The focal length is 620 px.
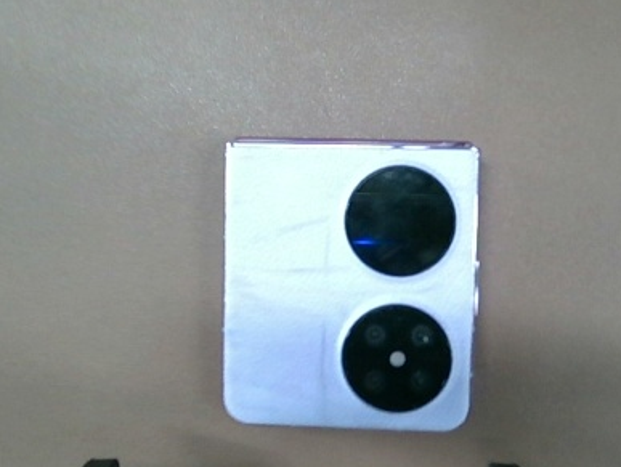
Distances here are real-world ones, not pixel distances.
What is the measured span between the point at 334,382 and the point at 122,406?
2.92 inches

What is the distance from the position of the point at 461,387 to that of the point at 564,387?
0.038 metres

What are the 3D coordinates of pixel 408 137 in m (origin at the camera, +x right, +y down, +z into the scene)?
(0.031, -0.031, 0.197)

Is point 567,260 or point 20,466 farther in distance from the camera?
point 20,466

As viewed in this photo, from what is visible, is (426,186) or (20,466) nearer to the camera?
(426,186)

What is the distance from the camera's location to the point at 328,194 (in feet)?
0.604

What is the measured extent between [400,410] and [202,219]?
0.087m

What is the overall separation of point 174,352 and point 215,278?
0.028 meters

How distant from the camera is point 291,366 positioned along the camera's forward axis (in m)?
0.186

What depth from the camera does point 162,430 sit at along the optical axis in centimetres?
20.6

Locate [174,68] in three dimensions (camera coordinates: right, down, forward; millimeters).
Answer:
(-44, -53, 206)

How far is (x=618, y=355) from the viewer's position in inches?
7.43

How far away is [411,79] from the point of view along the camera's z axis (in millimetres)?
197

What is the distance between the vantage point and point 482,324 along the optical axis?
194mm

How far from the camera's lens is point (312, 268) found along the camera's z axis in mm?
186

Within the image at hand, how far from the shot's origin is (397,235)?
182 mm

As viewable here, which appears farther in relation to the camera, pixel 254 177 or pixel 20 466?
pixel 20 466

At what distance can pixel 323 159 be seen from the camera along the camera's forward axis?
0.605 ft

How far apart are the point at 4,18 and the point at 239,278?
0.388ft

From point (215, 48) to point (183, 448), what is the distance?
0.430 ft

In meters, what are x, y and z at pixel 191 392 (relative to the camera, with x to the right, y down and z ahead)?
(-0.039, 0.052, 0.205)
